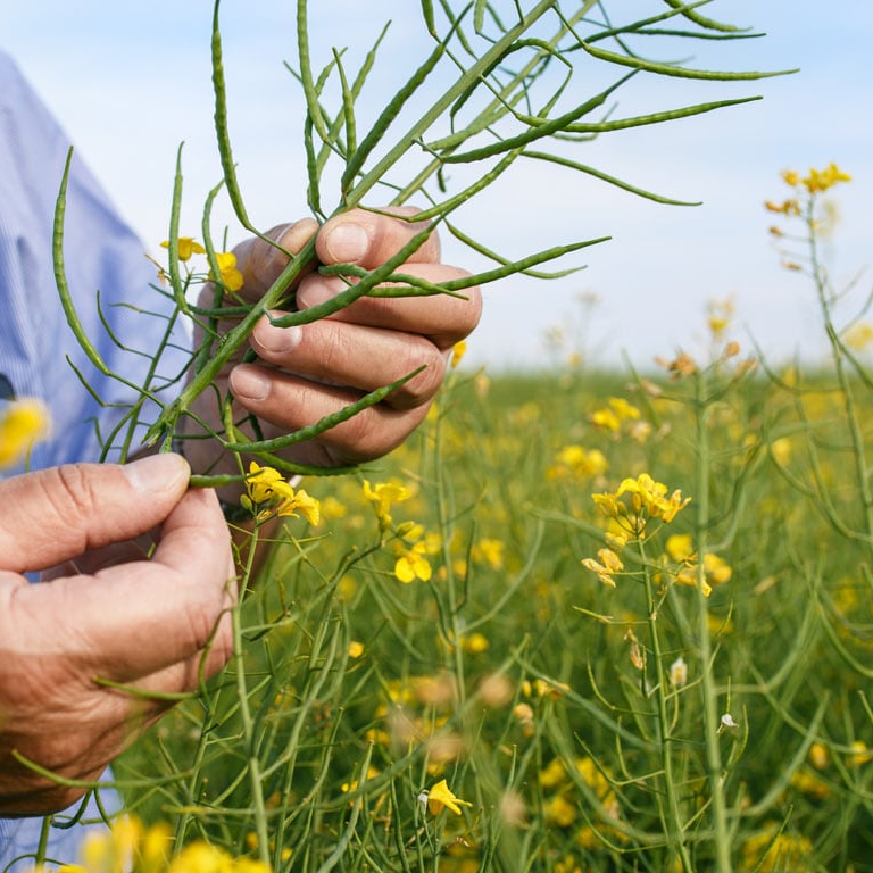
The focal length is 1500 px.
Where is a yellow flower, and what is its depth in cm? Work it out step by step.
Location: (642, 500)
Edges: (592, 499), (689, 502)
Size in the image = √((689 - 592)² + (502 - 499)²) = 97 px
Physical size ≈ 4.0 cm
Distance from the camera = focal length × physical size / size in the image = 1500 × 4.0 / 97 = 61.9 cm
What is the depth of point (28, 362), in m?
0.884
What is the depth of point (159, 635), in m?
0.486
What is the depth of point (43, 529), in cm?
50.8
